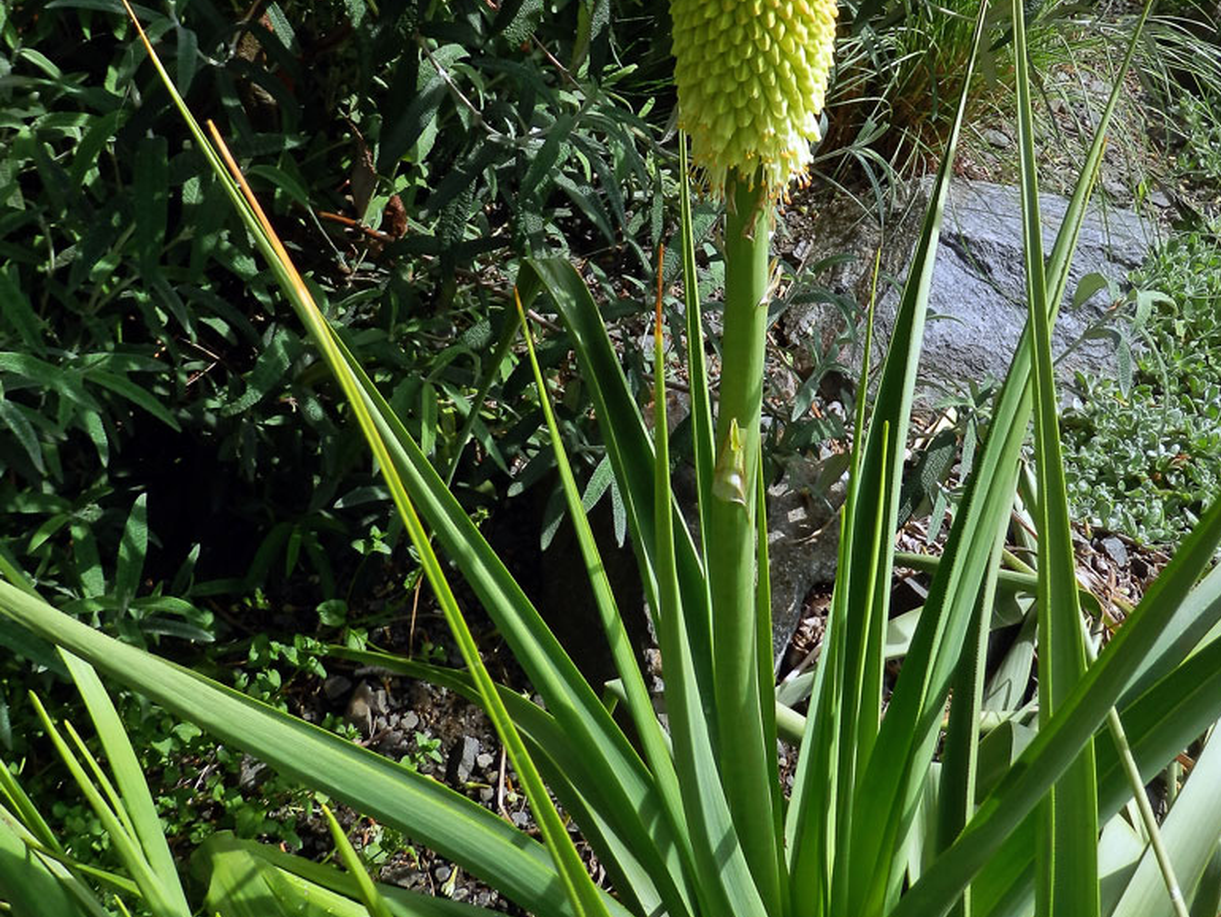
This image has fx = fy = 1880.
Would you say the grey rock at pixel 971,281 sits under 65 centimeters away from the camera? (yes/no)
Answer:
No.
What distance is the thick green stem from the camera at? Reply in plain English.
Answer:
Relative to the camera, the thick green stem sits at a depth of 62.4 centimeters.
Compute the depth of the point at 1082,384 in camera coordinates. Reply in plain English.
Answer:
The camera sees the point at 1082,384 at a depth of 130.7 centimeters.
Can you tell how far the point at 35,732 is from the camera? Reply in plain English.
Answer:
The z-distance from the camera to the point at 35,732 is 96.8 centimeters.
